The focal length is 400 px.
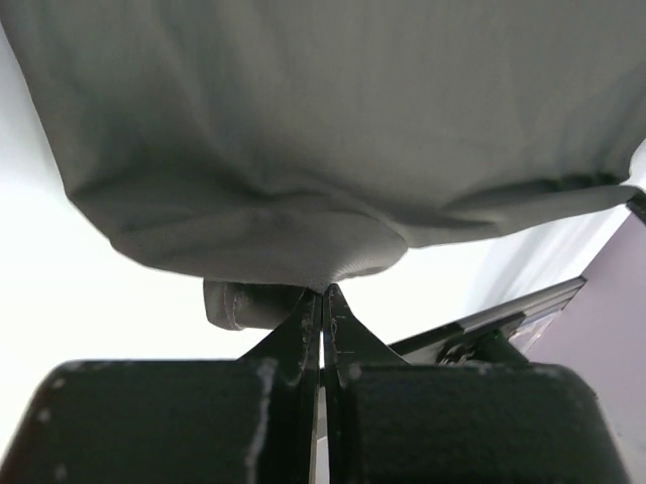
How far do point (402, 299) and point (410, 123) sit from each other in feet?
0.624

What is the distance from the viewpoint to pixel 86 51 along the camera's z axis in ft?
0.436

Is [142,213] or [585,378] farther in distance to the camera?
[585,378]

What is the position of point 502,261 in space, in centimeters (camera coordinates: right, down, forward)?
(20.3, 2.7, 45.7)

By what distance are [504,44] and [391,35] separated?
9.1cm

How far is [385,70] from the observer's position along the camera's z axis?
0.684 ft

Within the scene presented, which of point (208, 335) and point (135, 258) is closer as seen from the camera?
point (135, 258)

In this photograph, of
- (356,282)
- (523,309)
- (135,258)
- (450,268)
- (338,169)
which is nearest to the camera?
(135,258)

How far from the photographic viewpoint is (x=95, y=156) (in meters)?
0.155

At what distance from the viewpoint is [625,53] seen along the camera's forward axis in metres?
0.314

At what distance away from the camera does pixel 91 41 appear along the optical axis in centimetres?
13.1

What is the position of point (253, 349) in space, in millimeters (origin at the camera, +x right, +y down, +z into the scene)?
(-16, 25, 87)

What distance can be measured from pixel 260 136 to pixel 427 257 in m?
0.212

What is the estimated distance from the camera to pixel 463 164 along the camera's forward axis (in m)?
0.295

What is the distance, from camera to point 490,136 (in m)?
0.290

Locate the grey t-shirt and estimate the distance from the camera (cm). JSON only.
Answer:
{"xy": [323, 132], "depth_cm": 20.9}

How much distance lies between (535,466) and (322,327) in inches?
3.11

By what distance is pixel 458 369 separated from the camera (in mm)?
35
